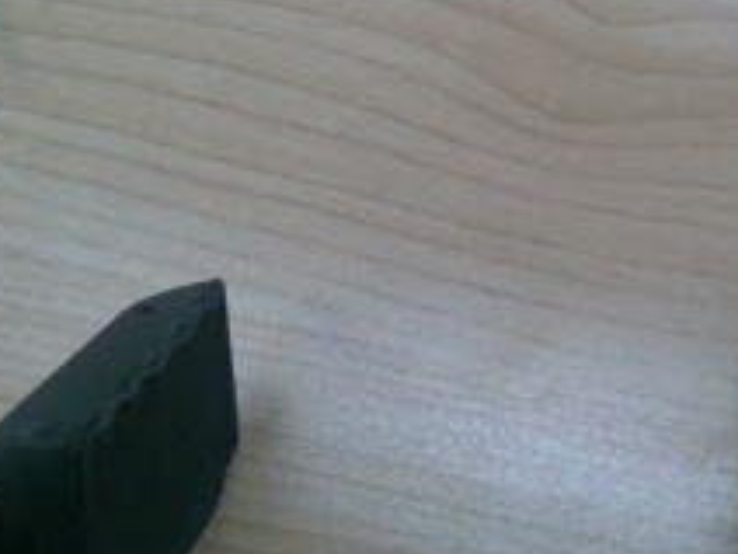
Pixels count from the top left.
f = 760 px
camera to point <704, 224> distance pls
Approx. 11.4 cm
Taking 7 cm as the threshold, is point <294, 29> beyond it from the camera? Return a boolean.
True
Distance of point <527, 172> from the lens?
Approx. 12.2 cm
